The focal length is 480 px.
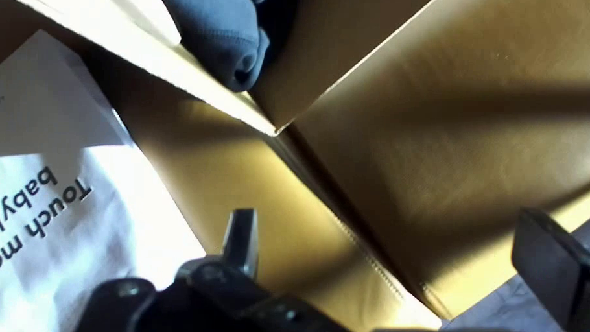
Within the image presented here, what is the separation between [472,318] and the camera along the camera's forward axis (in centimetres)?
94.4

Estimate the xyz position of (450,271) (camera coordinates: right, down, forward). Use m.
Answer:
(0.144, 0.098, 0.436)

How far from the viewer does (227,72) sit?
40.2 centimetres

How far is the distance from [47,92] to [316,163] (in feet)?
0.936

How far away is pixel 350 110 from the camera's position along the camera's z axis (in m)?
0.458

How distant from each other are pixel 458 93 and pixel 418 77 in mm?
40

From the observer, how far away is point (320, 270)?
43.6 centimetres

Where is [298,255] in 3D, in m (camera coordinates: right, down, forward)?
(0.003, 0.083, 0.438)

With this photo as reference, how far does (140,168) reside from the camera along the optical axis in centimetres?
48.3

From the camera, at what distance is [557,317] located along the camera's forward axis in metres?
0.132

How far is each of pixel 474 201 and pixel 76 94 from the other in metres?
0.408

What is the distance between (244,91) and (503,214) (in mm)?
266

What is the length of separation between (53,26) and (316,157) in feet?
1.020

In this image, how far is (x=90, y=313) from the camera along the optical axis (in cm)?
9.9

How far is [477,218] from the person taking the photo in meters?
0.434

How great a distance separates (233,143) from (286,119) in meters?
0.060

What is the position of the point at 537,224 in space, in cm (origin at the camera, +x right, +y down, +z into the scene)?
(7.4, 1.8, 14.5)

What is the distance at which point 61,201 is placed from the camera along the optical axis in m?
0.469
